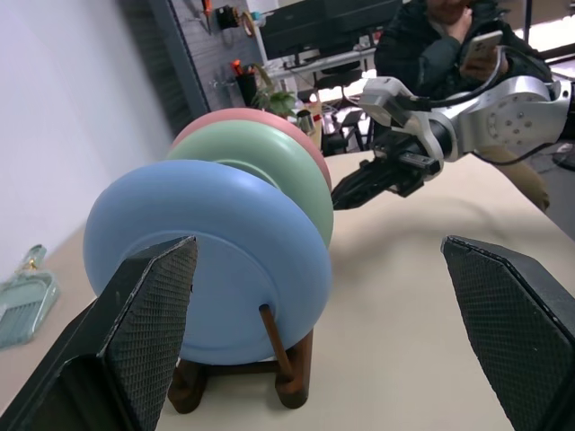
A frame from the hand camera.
Is point (190, 253) located more distant from the camera compared to point (268, 149)?
1) Yes 2) No
2

Checking: how far is point (24, 348) from my camera right now?
1) 0.649 metres 2) 0.270 metres 3) 0.418 metres
3

Find the depth of point (411, 240).
1) 0.418 metres 2) 0.692 metres
1

